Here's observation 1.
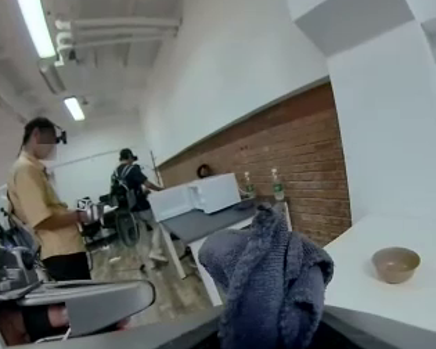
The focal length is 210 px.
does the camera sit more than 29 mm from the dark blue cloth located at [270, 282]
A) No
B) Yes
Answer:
B
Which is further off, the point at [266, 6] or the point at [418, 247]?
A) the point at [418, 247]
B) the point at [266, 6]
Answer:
B
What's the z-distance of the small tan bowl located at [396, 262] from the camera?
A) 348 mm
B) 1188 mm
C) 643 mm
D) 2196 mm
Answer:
A
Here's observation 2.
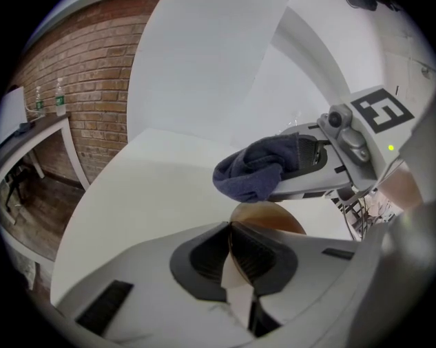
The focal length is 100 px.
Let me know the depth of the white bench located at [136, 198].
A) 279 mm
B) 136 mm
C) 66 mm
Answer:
B
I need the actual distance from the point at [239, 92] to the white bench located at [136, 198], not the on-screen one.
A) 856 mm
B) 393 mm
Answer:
B
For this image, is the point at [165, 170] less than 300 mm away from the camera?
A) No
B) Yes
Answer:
B
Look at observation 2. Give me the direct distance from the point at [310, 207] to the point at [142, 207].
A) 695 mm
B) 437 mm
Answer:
B
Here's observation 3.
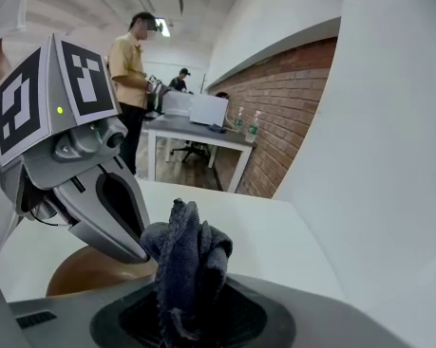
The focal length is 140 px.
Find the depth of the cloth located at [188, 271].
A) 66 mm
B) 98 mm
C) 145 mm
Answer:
A
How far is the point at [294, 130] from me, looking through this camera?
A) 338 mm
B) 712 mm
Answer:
B
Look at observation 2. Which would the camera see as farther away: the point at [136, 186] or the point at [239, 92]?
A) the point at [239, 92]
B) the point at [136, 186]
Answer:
A
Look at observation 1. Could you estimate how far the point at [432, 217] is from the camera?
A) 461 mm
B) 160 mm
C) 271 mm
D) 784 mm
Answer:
A
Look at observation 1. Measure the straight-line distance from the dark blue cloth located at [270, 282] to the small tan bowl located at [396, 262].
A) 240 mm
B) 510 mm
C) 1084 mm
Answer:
B
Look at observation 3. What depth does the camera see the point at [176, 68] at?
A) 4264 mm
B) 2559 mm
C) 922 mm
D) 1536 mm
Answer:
A
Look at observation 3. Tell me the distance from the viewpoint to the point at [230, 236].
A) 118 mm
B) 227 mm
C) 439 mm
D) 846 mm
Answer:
B
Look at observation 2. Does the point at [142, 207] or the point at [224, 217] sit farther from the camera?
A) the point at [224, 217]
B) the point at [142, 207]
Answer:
A
